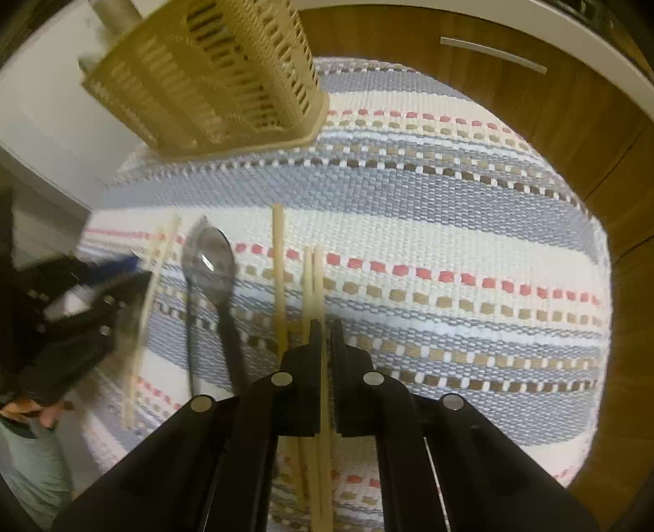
Along the camera's viewing axis, the tan slatted basket at pixel (210, 75) is 4 inches out.
The pale chopstick at pixel (319, 283) appears at a camera distance of 5 inches.
Ranking the point at (396, 482) and the striped woven mat at pixel (452, 229) by depth, the farther comes out as the striped woven mat at pixel (452, 229).
The tan slatted basket at pixel (210, 75) and the striped woven mat at pixel (452, 229) are 6 inches apart.
The distance between the lens and the point at (512, 347) is 4 inches.
The camera is separated from the point at (473, 213) by 5 inches.
From the viewpoint of this photo, the point at (202, 339) is 5 inches away.
The point at (384, 366) appears at a camera distance of 4 inches.
